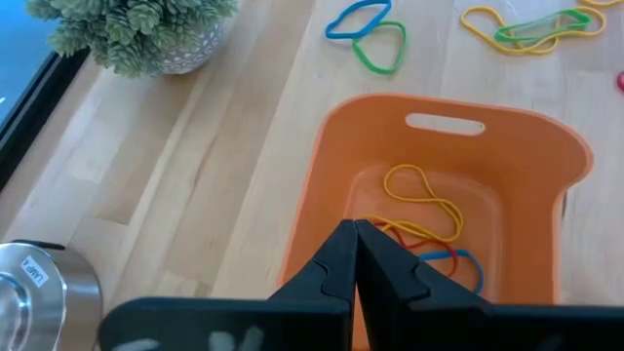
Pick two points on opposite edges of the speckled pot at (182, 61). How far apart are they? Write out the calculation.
True span ≈ 6.8 cm
Edges: (164, 72), (222, 35)
Apparent span = √((222 − 164)² + (72 − 35)²) = 69 px
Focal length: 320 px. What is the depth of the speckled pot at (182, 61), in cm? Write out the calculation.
Distance = focal length × true span ÷ apparent span = 320 × 6.8 ÷ 69 = 31.5 cm
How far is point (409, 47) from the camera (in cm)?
30.0
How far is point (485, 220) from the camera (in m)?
0.230
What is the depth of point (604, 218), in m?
0.221
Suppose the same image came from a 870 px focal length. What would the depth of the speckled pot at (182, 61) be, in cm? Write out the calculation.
Distance = focal length × true span ÷ apparent span = 870 × 6.8 ÷ 69 = 85.7 cm
